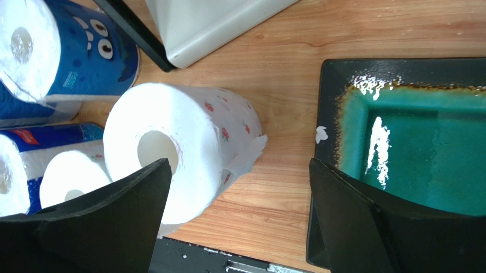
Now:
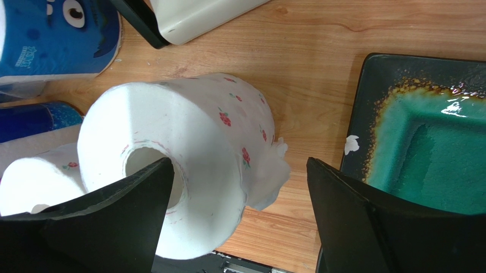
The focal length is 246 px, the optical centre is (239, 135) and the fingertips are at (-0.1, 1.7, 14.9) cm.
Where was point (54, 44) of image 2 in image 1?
[90, 70]
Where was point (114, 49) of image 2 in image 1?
[133, 75]
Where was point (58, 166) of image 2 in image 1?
[88, 156]
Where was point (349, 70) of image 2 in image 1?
[316, 77]
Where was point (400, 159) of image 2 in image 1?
[365, 146]
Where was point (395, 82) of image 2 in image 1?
[348, 80]
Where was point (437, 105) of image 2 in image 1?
[386, 97]
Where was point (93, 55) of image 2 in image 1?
[117, 80]
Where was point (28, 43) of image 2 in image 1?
[73, 69]
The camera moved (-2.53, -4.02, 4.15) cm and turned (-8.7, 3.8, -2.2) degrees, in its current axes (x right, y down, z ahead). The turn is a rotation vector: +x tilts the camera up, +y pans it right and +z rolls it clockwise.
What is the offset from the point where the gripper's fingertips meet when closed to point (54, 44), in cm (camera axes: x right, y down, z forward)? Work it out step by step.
Match in image 1: (90, 70)
Lens distortion: small
Without the rotation = (90, 70) rotated by (8.7, -3.8, 2.2) degrees = (61, 17)
Disparity in y = 17 - 44 = -27 px
Pixels from centre = 17 - 135 = -118 px
Depth = (focal length * move down - pixels from centre * move ahead) / disparity = (246 * (-4.02) - (-118) * 4.15) / (-27) = (-988.92 - (-489.7)) / (-27) = -499.22 / (-27) = 18.5 cm
Right of the camera: about -14.2 cm
Down from the camera: about -7.0 cm
Offset = (right, down, depth) - fingertips = (-14.2, -7.0, 18.5) - (-0.1, 1.7, 14.9) = (-14.1, -8.7, 3.6) cm
Is that point where the fingertips would close? no
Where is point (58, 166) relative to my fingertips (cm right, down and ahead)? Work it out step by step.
Match in image 1: (88, 156)
Lens distortion: small
Without the rotation = (88, 156) rotated by (8.7, -3.8, 2.2) degrees = (64, 112)
Disparity in y = 112 - 166 = -54 px
Pixels from centre = 112 - 135 = -23 px
Depth = (focal length * move down - pixels from centre * move ahead) / disparity = (246 * (-4.02) - (-23) * 4.15) / (-54) = (-988.92 - (-95.45)) / (-54) = -893.47 / (-54) = 16.5 cm
Right of the camera: about -12.4 cm
Down from the camera: about 2.1 cm
Offset = (right, down, depth) - fingertips = (-12.4, 2.1, 16.5) - (-0.1, 1.7, 14.9) = (-12.3, 0.4, 1.6) cm
Is that point where the fingertips would close? no
